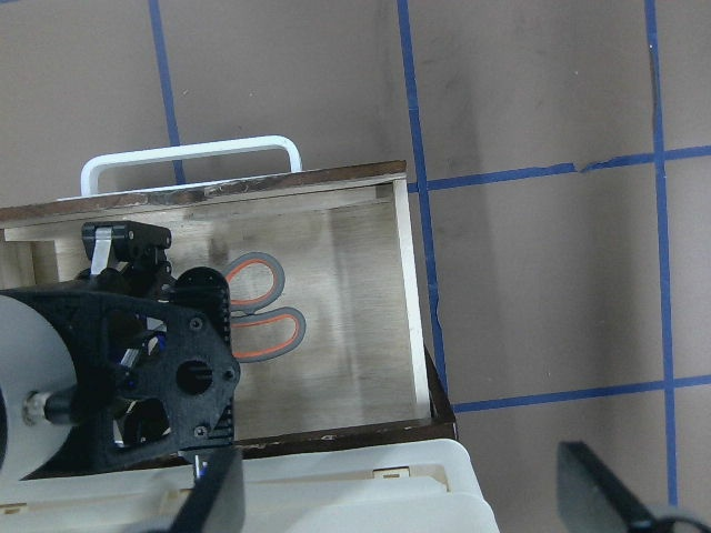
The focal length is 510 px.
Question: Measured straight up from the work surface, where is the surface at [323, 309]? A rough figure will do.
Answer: 5 inches

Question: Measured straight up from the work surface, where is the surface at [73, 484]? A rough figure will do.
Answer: 9 inches

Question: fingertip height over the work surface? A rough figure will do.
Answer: 15 inches

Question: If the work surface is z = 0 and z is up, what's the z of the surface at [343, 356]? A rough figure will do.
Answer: 5 inches

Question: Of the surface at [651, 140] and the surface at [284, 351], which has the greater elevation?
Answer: the surface at [284, 351]

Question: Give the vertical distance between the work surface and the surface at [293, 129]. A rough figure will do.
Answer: 0 inches

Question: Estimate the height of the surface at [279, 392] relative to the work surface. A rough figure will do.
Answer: 5 inches

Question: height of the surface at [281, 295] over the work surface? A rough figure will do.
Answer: 5 inches

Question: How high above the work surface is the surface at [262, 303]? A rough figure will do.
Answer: 5 inches

